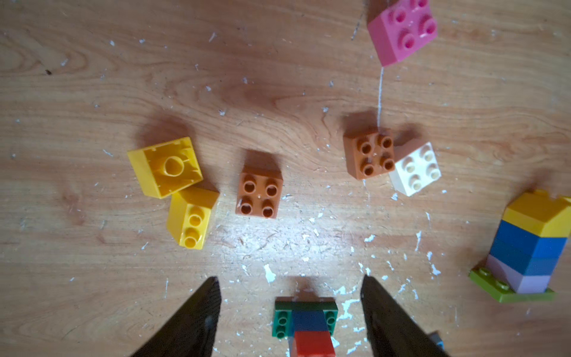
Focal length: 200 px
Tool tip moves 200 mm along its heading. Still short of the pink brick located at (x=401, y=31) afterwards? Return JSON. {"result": false}
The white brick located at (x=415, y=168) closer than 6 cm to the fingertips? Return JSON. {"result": false}
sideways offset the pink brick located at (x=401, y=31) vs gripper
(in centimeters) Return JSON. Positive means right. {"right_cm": 7.6}
